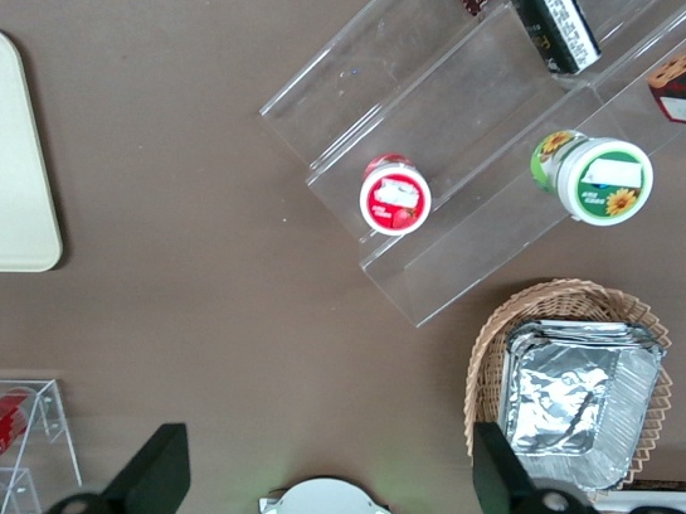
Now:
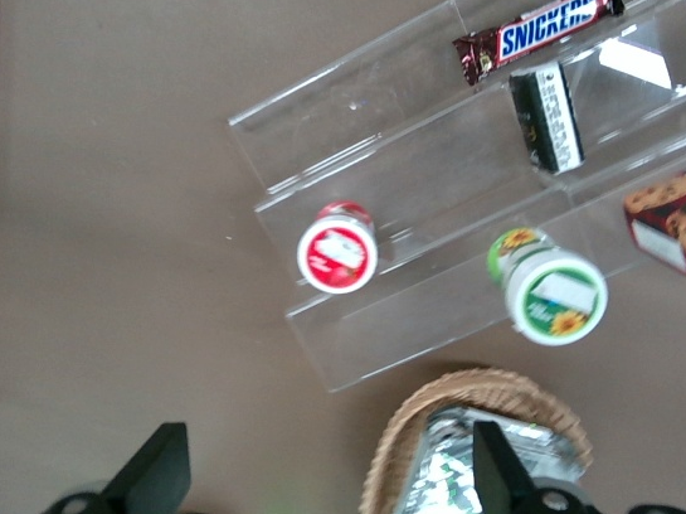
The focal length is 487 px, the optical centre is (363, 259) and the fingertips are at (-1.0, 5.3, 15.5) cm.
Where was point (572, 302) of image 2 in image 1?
[621, 181]
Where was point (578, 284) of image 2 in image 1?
[623, 162]
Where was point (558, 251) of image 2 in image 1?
[596, 139]
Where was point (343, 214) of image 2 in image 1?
[389, 163]
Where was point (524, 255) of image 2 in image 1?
[565, 152]
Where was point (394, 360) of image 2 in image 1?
[468, 284]
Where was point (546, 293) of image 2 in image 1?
[595, 178]
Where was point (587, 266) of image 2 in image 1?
[627, 146]
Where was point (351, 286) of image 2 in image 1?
[414, 224]
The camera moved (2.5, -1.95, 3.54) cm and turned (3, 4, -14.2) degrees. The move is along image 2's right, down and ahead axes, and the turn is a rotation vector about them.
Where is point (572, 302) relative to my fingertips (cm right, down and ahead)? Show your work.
Same point in image 1: (621, 181)
Lens distortion: small
With the camera's turn undone = (621, 181) rotated by (-3, -4, 14.2) degrees = (586, 268)
Shift in y = 268 - 302 = -34 px
Pixels from centre = 268 - 259 = 9 px
Depth = (focal length · move down - pixels from centre · move ahead) / shift = (487 · (-1.95) - 9 · 3.54) / (-34) = (-949.65 - 31.86) / (-34) = -981.51 / (-34) = 28.9 cm
Right of the camera = (x - centre x) · depth / focal length = (572 - 363) · 28.9 / 487 = 12.4 cm
Down from the camera = (y - centre y) · depth / focal length = (302 - 259) · 28.9 / 487 = 2.6 cm
From the fingertips = (right, down, depth) - fingertips = (12.4, 2.6, 28.9) - (-1.0, 5.3, 15.5) = (13.4, -2.7, 13.4) cm
Would closing now pinch that exact spot? no
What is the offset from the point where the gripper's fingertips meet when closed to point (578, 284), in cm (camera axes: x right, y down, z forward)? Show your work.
Same point in image 1: (623, 162)
Lens distortion: small
With the camera's turn undone = (623, 162) rotated by (-3, -4, 14.2) degrees = (592, 251)
Shift in y = 251 - 284 = -33 px
Pixels from centre = 251 - 259 = -8 px
Depth = (focal length · move down - pixels from centre · move ahead) / shift = (487 · (-1.95) - (-8) · 3.54) / (-33) = (-949.65 - (-28.32)) / (-33) = -921.33 / (-33) = 27.9 cm
Right of the camera = (x - centre x) · depth / focal length = (578 - 363) · 27.9 / 487 = 12.3 cm
Down from the camera = (y - centre y) · depth / focal length = (284 - 259) · 27.9 / 487 = 1.4 cm
From the fingertips = (right, down, depth) - fingertips = (12.3, 1.4, 27.9) - (-1.0, 5.3, 15.5) = (13.3, -3.9, 12.4) cm
Would closing now pinch that exact spot? no
